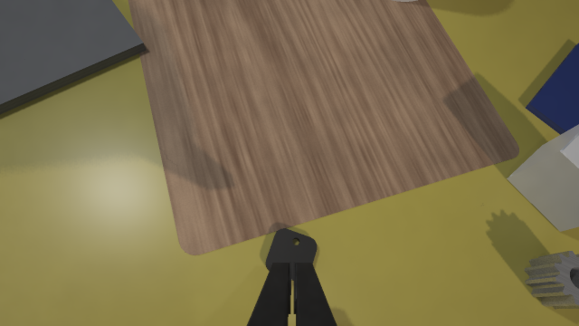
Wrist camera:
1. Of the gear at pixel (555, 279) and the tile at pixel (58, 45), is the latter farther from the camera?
Yes
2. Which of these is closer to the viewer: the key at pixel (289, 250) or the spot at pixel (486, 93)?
The key at pixel (289, 250)
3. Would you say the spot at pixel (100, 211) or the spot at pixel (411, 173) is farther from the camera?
The spot at pixel (411, 173)
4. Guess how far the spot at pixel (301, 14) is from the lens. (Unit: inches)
10.1in
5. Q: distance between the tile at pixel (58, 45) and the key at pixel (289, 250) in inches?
7.4in
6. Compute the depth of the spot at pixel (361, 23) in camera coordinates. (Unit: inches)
10.2in
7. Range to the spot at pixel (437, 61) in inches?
9.9in
